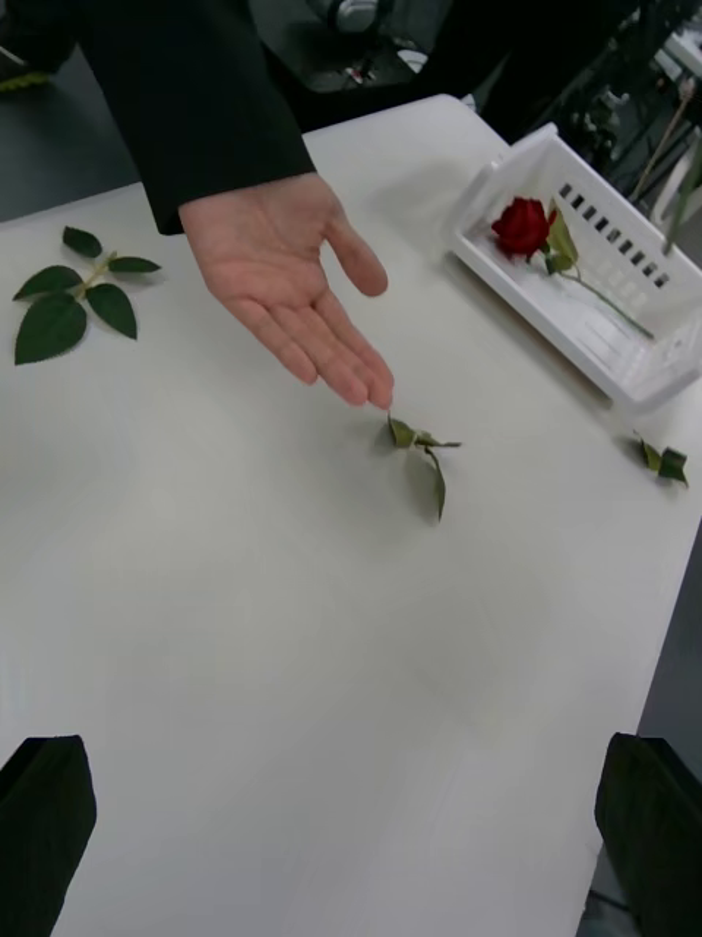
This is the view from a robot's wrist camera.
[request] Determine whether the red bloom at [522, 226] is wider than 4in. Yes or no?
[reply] no
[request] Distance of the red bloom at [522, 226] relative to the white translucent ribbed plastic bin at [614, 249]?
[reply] 7.6in
